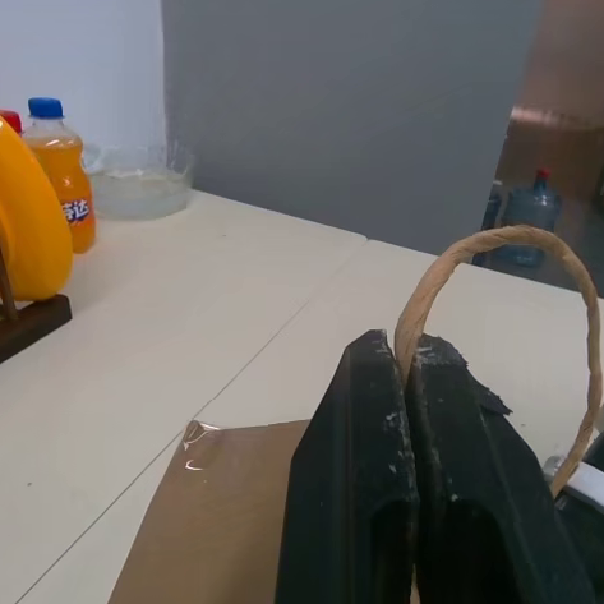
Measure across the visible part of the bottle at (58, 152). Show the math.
True size ≈ 14.9 cm
Edges: (34, 98), (95, 236)
Size in the image = √((95 − 34)² + (236 − 98)²) = 151 px
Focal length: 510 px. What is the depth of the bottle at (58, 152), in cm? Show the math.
Depth = focal length × true size ÷ size in the image = 510 × 14.9 ÷ 151 = 50.3 cm
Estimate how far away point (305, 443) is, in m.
0.067
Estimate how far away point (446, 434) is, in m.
0.063
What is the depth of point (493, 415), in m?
0.069
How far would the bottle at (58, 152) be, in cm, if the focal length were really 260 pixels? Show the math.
Depth = focal length × true size ÷ size in the image = 260 × 14.9 ÷ 151 = 25.7 cm
